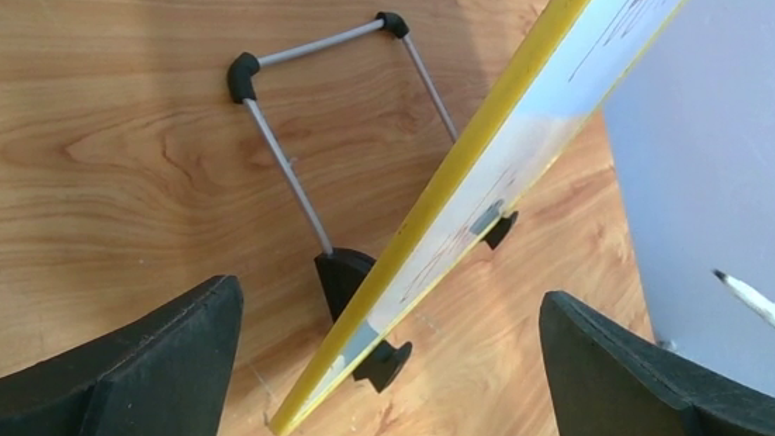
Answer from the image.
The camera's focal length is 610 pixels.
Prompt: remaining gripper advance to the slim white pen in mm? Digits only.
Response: 72

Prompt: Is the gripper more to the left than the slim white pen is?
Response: yep

